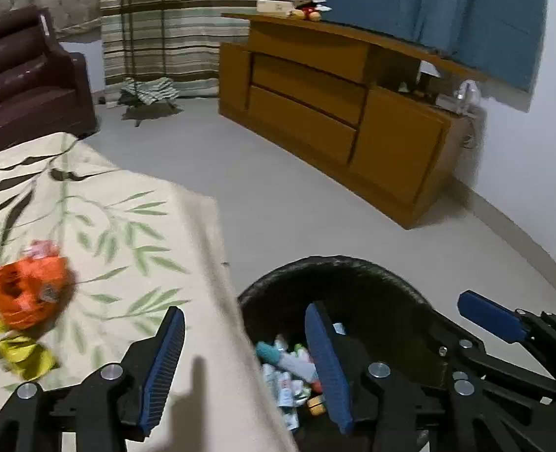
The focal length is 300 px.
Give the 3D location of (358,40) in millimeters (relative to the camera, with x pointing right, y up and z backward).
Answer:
(313, 674, -927)

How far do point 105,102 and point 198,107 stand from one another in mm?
803

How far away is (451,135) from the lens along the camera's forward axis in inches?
37.25

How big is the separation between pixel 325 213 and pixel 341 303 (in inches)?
33.60

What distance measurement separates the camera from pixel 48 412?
0.052m

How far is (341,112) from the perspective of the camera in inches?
46.41

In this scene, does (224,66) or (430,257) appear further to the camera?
(224,66)

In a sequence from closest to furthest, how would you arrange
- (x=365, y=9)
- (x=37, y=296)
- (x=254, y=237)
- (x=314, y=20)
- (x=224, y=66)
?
(x=37, y=296), (x=254, y=237), (x=314, y=20), (x=365, y=9), (x=224, y=66)

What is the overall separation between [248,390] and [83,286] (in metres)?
0.117

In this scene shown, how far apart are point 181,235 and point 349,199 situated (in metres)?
1.166

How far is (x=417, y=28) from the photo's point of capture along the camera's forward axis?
1182 mm

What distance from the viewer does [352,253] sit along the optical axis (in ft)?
3.448

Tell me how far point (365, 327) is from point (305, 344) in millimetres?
92

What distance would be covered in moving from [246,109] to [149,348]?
1685 millimetres

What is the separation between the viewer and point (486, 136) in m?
1.200

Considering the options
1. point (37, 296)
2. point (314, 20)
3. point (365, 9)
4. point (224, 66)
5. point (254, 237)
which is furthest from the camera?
point (224, 66)

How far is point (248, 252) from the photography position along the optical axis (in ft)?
3.292

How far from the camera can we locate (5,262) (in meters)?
0.154

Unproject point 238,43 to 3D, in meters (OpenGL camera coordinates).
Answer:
(-0.193, 1.028, -1.465)

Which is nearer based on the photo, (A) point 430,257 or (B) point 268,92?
(A) point 430,257

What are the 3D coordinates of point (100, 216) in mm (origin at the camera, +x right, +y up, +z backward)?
(-135, 8, -202)

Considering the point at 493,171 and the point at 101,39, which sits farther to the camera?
the point at 101,39

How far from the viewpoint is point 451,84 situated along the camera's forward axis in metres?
1.191
